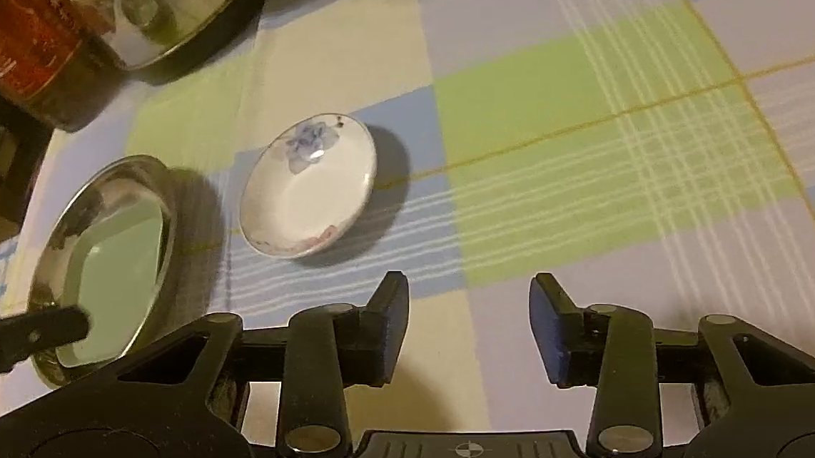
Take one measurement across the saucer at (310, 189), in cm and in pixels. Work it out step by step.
Actual size ≈ 10.3 cm
Edge pixels: (272, 256), (346, 115)
Apparent size = √((346 - 272)² + (256 - 115)²) = 159 px
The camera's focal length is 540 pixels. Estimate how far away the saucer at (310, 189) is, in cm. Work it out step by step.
Depth = focal length × actual size / apparent size = 540 × 10.3 / 159 = 35.0 cm
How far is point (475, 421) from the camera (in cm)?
22.6
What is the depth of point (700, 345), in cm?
8.2
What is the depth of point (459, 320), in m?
0.258
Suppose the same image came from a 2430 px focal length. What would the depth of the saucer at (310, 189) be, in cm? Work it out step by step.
Depth = focal length × actual size / apparent size = 2430 × 10.3 / 159 = 157.4 cm
